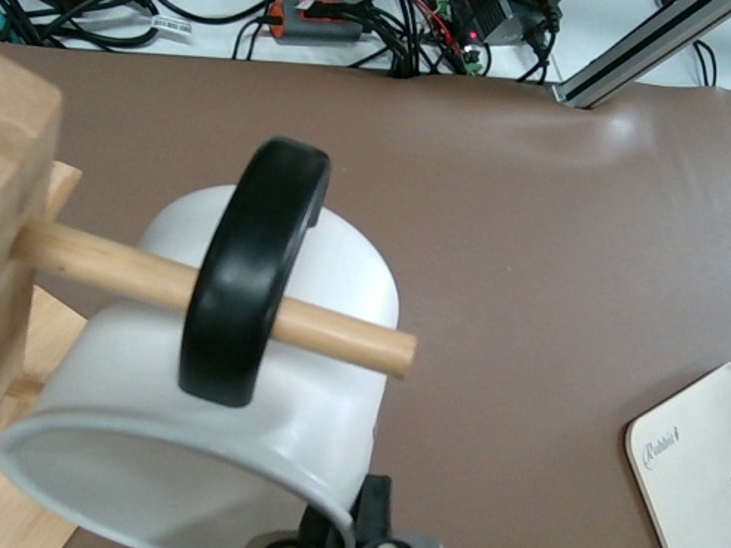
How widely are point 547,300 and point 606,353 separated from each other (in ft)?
0.35

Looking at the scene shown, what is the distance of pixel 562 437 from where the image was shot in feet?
1.95

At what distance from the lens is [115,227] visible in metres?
0.44

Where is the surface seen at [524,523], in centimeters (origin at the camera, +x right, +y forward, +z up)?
(15.3, 53.3, -24.0)

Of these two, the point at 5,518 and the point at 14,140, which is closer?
the point at 14,140

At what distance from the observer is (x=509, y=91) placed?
741mm

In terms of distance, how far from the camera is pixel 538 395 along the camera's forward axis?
59.6 cm

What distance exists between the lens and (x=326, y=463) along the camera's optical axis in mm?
131

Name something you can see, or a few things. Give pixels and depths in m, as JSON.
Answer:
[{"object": "wooden peg", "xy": [337, 334], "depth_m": 0.128}]

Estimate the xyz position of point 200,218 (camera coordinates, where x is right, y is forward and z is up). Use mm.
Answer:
(-45, 160, 15)

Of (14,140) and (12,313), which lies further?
(12,313)

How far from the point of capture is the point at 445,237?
60.2 centimetres

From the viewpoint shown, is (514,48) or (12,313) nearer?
(12,313)

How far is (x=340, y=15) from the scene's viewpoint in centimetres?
59.0

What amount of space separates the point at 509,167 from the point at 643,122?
1.145 ft

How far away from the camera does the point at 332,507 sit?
0.423ft

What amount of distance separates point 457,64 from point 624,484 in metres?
0.53

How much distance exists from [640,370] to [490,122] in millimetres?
357
